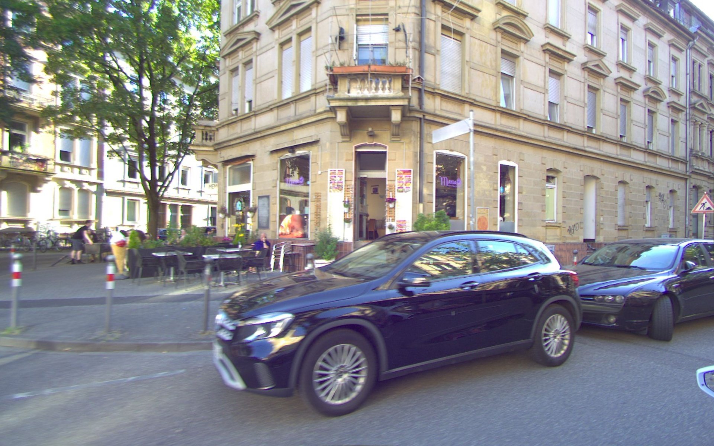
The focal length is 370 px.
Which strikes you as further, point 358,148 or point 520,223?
point 520,223

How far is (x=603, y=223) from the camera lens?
55.7 feet

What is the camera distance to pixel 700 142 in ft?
74.6

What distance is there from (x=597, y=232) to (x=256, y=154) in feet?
49.9

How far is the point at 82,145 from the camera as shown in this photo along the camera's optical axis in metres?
26.1

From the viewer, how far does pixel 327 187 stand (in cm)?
1103

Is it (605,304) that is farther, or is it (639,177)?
(639,177)

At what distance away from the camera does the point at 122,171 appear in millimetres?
28615

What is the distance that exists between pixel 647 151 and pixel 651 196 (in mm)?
2341

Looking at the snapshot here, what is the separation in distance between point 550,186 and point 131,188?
96.9ft

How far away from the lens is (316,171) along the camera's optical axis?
1142 centimetres

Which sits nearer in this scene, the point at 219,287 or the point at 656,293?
the point at 656,293

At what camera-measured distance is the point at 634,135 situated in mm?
18610

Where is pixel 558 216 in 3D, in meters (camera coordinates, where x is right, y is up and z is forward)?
(8.18, 0.36, 15.06)

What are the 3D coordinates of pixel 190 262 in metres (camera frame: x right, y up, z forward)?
(-3.93, -0.82, 8.50)

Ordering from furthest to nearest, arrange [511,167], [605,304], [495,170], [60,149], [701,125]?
[60,149], [701,125], [511,167], [495,170], [605,304]

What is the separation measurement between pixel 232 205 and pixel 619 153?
59.1 ft

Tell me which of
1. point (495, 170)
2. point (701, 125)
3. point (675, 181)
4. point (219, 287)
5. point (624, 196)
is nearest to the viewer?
point (219, 287)

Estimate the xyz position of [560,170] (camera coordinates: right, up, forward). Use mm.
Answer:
(8245, 2190, 15066)

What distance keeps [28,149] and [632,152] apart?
34.6 metres

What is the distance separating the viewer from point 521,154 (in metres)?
13.7

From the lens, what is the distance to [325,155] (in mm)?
11139

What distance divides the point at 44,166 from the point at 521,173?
27.4 m
